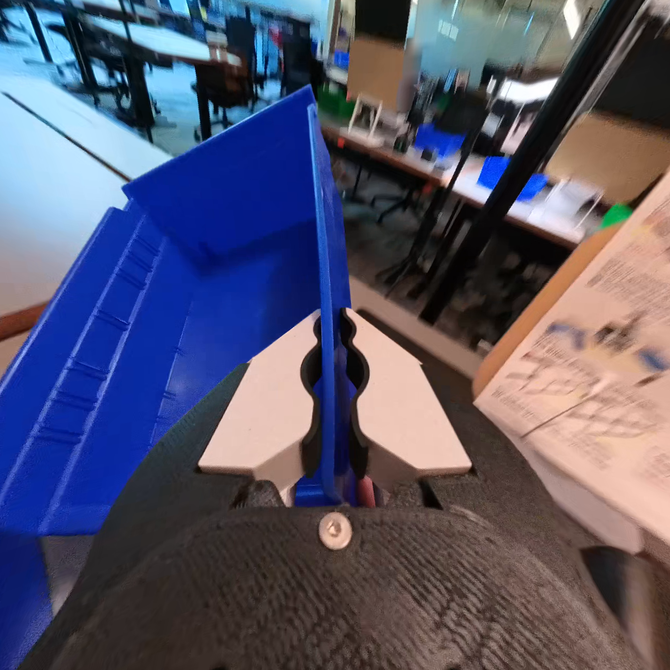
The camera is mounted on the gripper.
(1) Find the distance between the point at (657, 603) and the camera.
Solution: 0.118 meters.
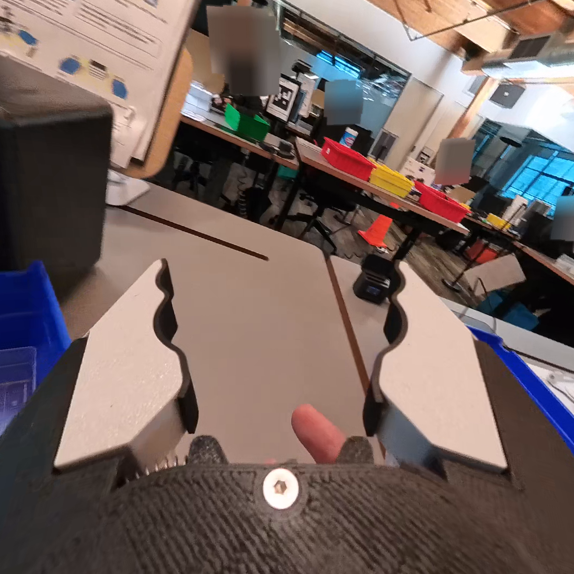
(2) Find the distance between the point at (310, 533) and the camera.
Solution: 0.045 meters.
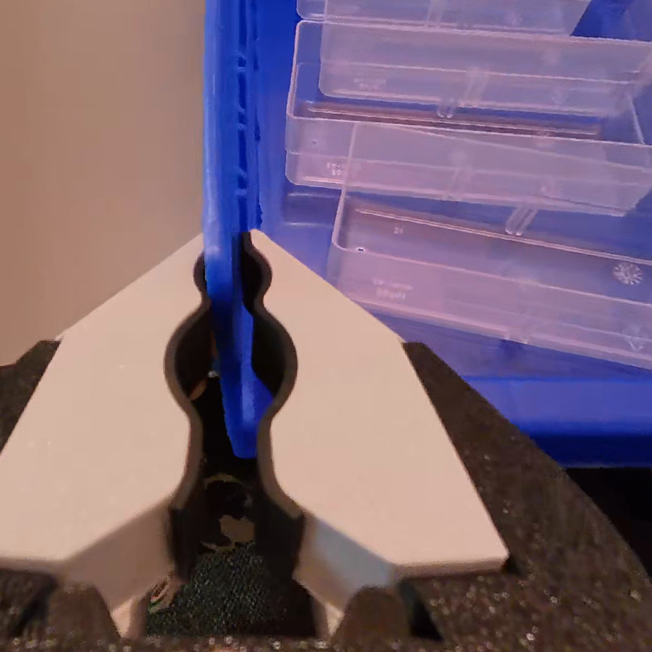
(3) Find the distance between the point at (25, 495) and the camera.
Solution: 0.067 meters.
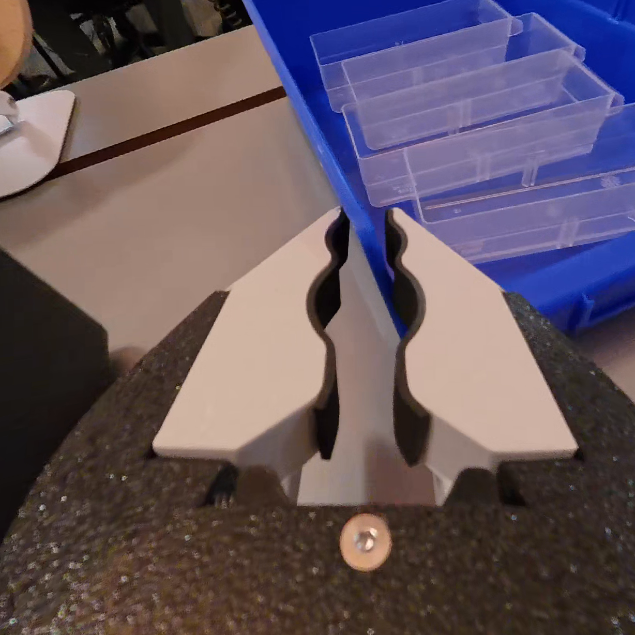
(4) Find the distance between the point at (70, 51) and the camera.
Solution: 1.587 meters.
